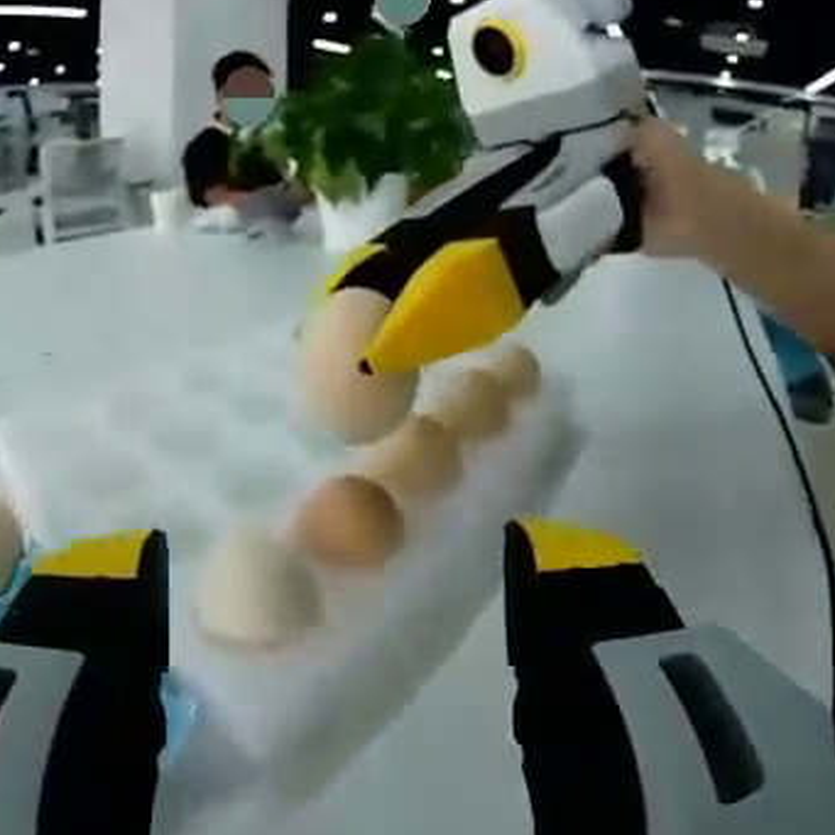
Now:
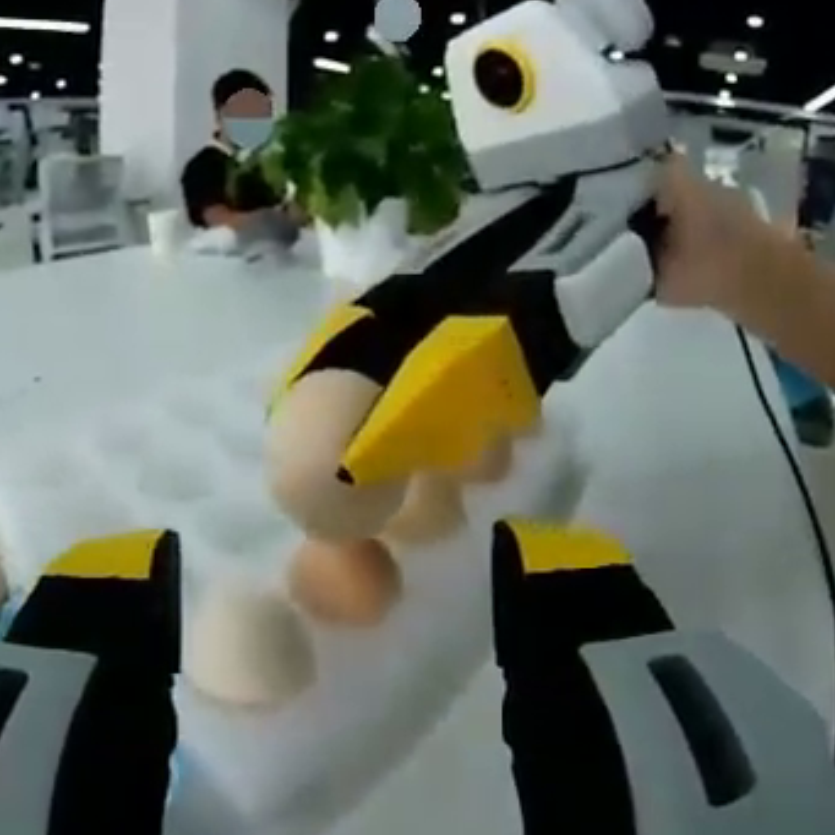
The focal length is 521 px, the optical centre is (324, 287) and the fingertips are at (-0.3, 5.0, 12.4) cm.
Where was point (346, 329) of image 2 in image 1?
[363, 261]
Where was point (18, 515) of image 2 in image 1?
[33, 478]
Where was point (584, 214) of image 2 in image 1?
[565, 163]
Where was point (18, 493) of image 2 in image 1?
[33, 459]
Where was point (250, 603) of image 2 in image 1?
[261, 550]
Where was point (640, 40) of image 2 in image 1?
[619, 19]
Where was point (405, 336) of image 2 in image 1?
[412, 261]
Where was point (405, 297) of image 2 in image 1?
[413, 234]
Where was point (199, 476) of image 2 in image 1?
[211, 436]
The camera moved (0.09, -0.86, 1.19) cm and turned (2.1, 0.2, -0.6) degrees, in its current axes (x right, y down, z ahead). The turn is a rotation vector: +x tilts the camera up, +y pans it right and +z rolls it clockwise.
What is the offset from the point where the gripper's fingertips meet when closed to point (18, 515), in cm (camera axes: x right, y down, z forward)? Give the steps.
Same point in image 1: (33, 478)
Lens distortion: too large to triangulate
Depth by eye ~ 19.6 cm
Right of the camera ~ -14.3 cm
Down from the camera ~ 10.7 cm
From the fingertips = (right, down, depth) - fingertips = (-14.3, 10.7, 19.6) - (-0.3, 5.0, 12.4) = (-14.0, 5.7, 7.2) cm
If I closed now, would that point be between the fingertips? no
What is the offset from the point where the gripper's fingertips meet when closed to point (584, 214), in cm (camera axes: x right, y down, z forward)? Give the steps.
Same point in image 1: (565, 163)
Lens distortion: too large to triangulate
Depth by eye ~ 14.4 cm
Right of the camera ~ 7.9 cm
Down from the camera ~ -2.2 cm
From the fingertips = (right, down, depth) - fingertips = (7.9, -2.2, 14.4) - (-0.3, 5.0, 12.4) = (8.2, -7.2, 2.0) cm
If I closed now, would that point be between the fingertips? no
